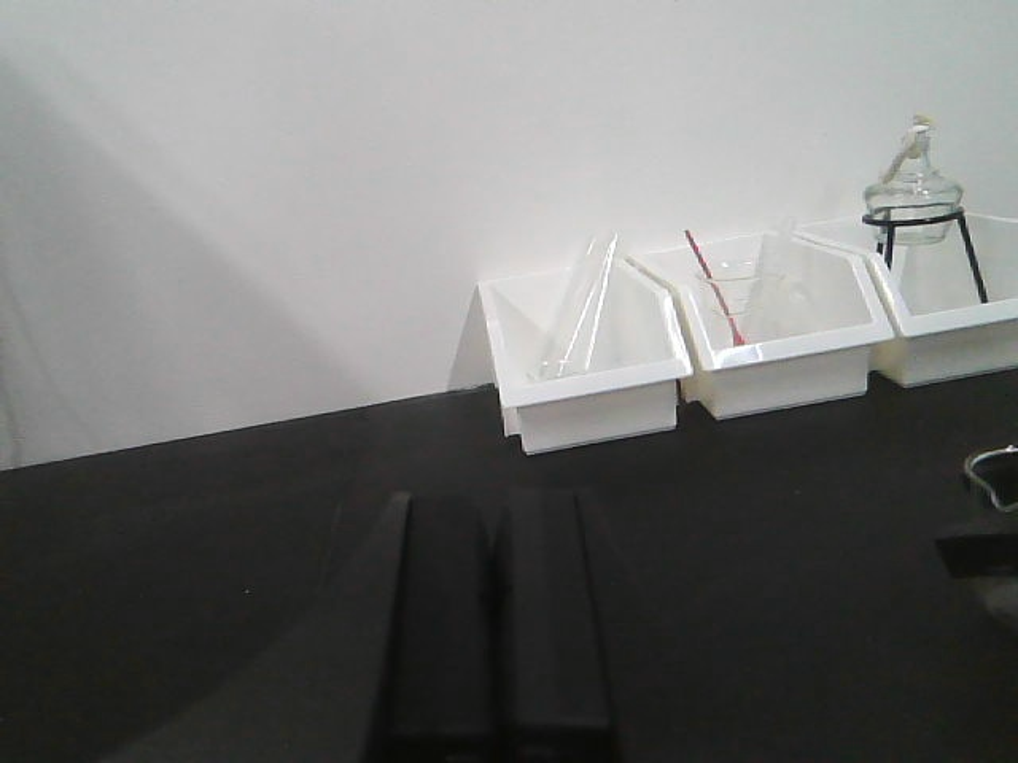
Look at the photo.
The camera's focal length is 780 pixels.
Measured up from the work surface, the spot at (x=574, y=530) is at 221 mm.
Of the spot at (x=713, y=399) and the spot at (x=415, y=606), the spot at (x=415, y=606) is higher.
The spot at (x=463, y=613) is 221 mm above the work surface.
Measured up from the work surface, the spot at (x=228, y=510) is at 0 mm.
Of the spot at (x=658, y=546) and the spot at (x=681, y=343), the spot at (x=681, y=343) is higher.
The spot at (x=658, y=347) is 68 mm above the work surface.
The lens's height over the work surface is 273 mm.
